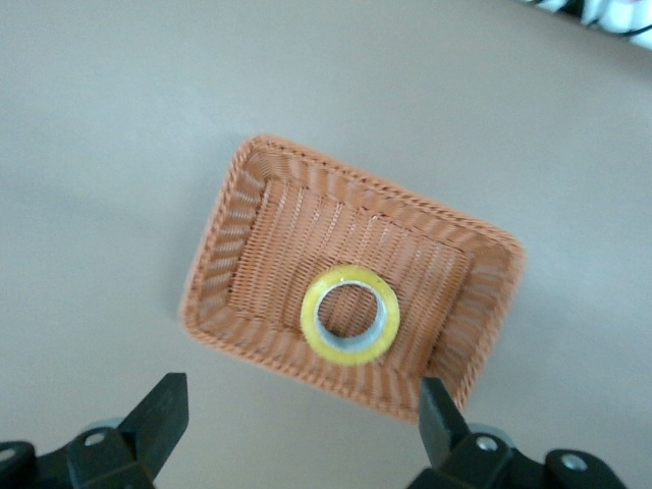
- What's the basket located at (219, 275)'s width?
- ~24.3 cm.
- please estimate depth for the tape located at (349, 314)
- ~50.7 cm.
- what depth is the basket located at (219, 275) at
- ~47.2 cm.
